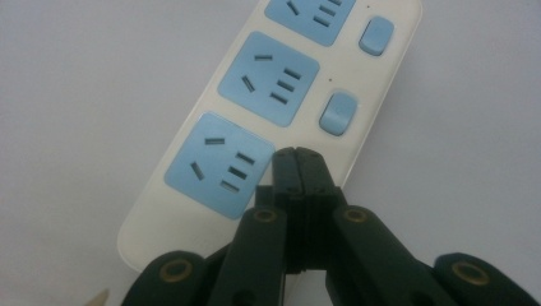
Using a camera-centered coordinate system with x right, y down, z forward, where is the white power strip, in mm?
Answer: (-23, 5, 110)
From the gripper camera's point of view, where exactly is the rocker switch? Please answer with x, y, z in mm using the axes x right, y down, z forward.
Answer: (28, -17, 115)
